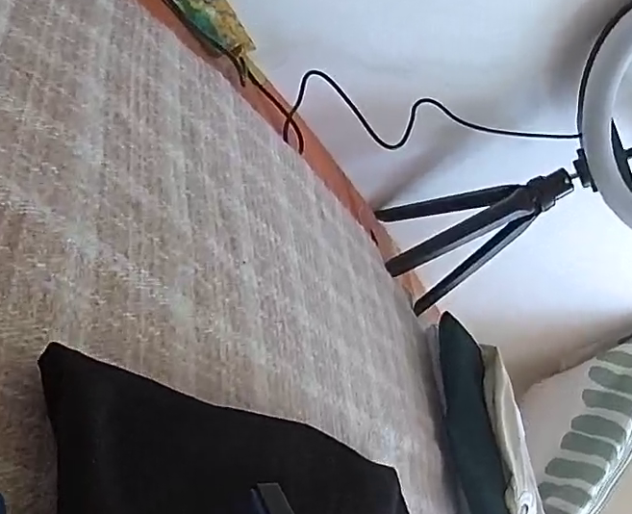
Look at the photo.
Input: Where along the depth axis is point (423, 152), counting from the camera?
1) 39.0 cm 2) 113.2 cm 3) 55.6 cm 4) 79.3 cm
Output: 3)
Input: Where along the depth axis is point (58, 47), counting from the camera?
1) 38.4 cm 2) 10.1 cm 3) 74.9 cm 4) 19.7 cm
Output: 4)
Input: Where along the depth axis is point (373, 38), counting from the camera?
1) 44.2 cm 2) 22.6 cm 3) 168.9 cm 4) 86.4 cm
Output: 1)
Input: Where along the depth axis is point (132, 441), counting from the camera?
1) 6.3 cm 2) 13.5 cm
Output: 2)
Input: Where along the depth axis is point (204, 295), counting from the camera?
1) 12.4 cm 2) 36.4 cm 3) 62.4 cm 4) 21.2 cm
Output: 4)
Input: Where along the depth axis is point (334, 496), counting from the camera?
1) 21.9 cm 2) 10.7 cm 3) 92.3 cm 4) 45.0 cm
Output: 1)
